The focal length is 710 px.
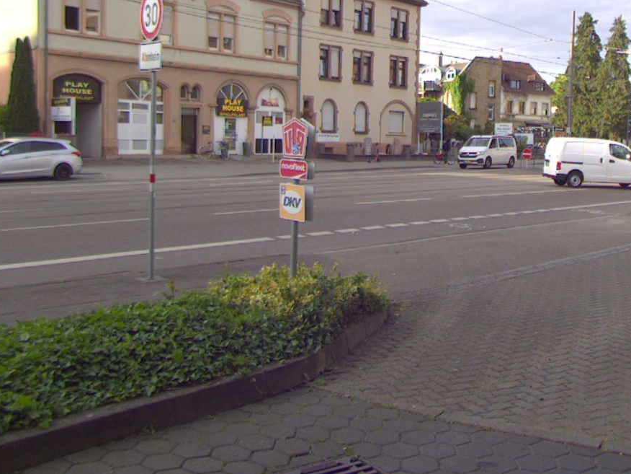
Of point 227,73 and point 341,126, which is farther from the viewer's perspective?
point 341,126

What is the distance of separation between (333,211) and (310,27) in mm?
31166

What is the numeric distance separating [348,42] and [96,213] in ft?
116

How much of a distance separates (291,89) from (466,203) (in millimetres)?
27808

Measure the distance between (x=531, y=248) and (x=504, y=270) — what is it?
2.21 metres

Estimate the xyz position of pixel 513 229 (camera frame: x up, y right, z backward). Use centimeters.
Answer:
(13, 391, -1368)

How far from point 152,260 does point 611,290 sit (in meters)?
6.15

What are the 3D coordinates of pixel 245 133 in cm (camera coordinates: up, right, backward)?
(584, -404, -4171)

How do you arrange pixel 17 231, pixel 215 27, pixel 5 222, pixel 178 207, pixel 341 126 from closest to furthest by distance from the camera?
pixel 17 231 < pixel 5 222 < pixel 178 207 < pixel 215 27 < pixel 341 126

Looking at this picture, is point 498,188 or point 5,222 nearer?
point 5,222

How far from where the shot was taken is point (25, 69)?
32.9 metres

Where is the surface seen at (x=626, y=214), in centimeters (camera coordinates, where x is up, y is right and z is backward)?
(48, 744, -1633)

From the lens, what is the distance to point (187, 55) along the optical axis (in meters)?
38.8

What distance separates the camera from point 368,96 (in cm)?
4920

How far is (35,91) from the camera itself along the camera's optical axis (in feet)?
110

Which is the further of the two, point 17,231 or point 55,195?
point 55,195

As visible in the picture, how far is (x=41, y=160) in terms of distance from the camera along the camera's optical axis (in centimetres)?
2644

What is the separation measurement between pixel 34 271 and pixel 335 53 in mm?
39492

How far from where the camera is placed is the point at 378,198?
18811 mm

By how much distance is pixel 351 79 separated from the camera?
47.8m

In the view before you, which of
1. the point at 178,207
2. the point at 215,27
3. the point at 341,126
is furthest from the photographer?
the point at 341,126

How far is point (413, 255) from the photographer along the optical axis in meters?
10.6

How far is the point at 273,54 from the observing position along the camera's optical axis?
4274 cm
